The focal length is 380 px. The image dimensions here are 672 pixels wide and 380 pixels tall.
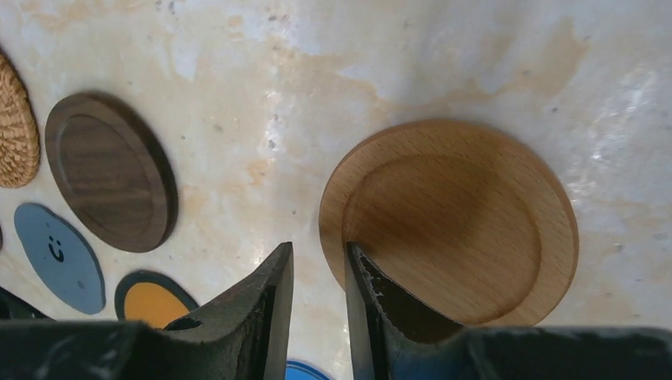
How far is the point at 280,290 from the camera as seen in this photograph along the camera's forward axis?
0.10 m

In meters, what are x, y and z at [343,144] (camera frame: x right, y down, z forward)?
(0.003, -0.017, 0.142)

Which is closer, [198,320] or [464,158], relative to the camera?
[198,320]

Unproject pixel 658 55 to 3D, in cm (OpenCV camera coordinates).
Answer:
(8.3, -3.5, 9.8)

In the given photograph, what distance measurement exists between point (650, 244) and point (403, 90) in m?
0.09

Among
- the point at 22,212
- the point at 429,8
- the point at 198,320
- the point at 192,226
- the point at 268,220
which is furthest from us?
the point at 22,212

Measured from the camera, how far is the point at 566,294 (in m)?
0.13

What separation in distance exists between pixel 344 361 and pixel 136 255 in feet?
0.45

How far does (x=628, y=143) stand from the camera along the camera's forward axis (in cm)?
10.8

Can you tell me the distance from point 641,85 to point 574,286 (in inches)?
2.61

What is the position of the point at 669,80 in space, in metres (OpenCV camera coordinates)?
(0.087, -0.029, 0.099)

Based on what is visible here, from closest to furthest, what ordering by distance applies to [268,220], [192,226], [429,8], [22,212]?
1. [429,8]
2. [268,220]
3. [192,226]
4. [22,212]

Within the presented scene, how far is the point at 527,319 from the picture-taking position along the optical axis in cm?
13.2

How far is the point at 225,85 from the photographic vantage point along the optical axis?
0.15 metres

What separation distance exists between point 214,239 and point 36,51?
134mm

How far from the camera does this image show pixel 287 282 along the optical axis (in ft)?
0.39

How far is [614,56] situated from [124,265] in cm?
25.9

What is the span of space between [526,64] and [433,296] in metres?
0.09

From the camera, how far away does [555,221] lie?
0.12 metres

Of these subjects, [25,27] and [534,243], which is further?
[25,27]

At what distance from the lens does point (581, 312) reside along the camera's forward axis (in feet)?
0.43

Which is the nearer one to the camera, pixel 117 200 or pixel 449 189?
pixel 449 189

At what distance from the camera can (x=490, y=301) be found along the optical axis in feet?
0.45
